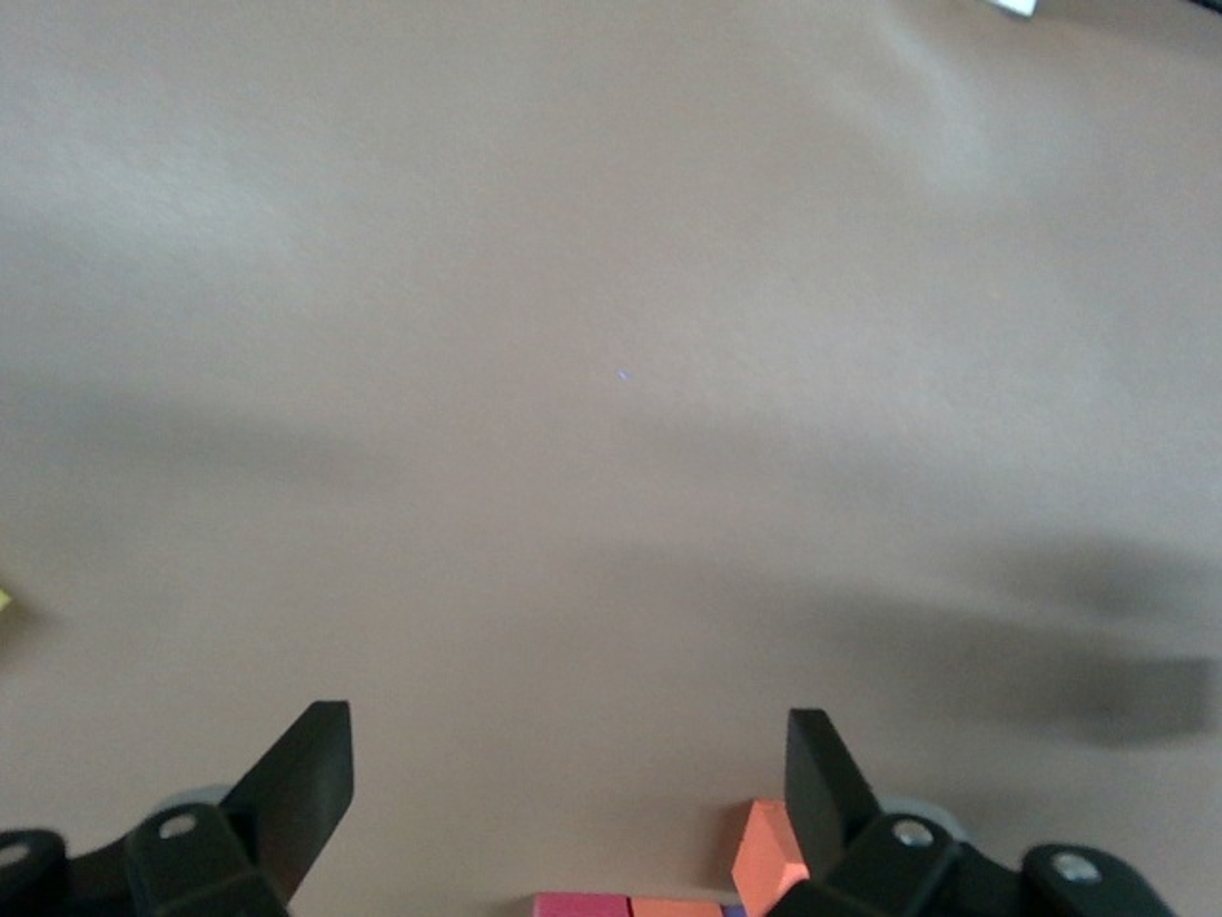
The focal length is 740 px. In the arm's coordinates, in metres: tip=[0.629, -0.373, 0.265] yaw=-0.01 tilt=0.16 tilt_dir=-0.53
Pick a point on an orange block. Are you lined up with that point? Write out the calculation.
Orange block: pixel (770, 864)
Going straight down, the gripper lands at: (533, 497)
Gap right in the image ≈ 0.133 m
Gap up in the image ≈ -0.227 m
Image right, in the arm's axes = (cos(yaw), sin(yaw)) = (cos(-0.01), sin(-0.01)) = (1.000, -0.010)
Image up, in the arm's axes = (-sin(yaw), cos(yaw)) = (0.010, 1.000)
Move = gap right · image right + gap up · image up = 0.133 · (1.000, -0.010) + (-0.227) · (0.010, 1.000) = (0.131, -0.228) m
Goal = tip + move = (0.629, -0.373) + (0.131, -0.228) = (0.760, -0.601) m
Distance to move = √(0.131² + (-0.228)²) = 0.263 m
Lined up (within 0.02 m)? 0.263 ≥ 0.02, so no
